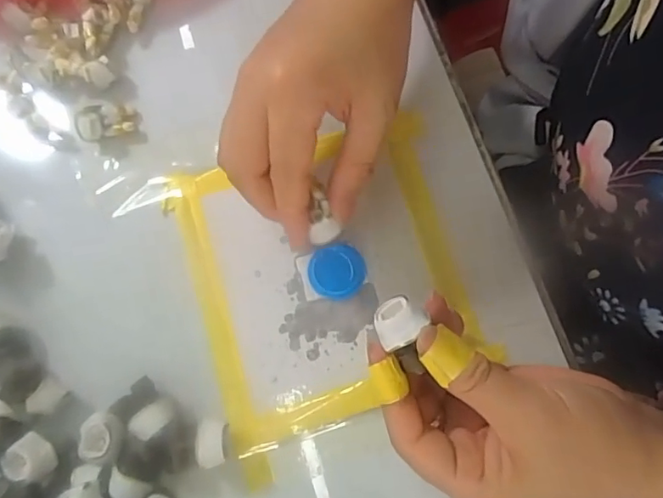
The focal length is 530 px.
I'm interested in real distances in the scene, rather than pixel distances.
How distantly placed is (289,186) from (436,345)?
9.2 cm

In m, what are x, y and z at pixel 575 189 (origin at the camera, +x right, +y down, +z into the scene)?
(0.131, -0.031, 0.286)

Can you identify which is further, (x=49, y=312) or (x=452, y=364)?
(x=49, y=312)

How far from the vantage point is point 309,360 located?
269mm

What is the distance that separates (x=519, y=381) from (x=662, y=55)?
0.478ft

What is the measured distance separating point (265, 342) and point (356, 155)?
0.348 ft

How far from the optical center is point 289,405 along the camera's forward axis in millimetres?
263

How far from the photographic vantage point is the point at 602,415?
0.679 ft

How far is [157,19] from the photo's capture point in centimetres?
32.8

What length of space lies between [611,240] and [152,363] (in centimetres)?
24.4

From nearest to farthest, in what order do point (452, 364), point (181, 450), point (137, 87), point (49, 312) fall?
point (452, 364) < point (181, 450) < point (49, 312) < point (137, 87)

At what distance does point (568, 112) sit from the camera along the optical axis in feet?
0.91

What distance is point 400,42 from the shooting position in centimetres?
24.5

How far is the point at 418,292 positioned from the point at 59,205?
0.21 metres

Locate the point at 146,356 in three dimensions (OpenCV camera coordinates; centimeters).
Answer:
(-9.6, 5.6, 27.4)

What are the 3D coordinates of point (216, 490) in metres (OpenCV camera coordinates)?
(-0.057, 0.119, 0.256)

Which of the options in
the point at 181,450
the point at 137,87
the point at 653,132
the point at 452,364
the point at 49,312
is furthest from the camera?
the point at 137,87

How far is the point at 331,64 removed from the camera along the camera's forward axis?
22.3 cm

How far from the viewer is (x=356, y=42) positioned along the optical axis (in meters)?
0.23

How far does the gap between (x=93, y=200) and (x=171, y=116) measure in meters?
0.07

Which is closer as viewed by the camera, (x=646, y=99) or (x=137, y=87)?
(x=646, y=99)

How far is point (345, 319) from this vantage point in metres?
0.28

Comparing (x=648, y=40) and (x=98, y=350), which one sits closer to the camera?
(x=648, y=40)
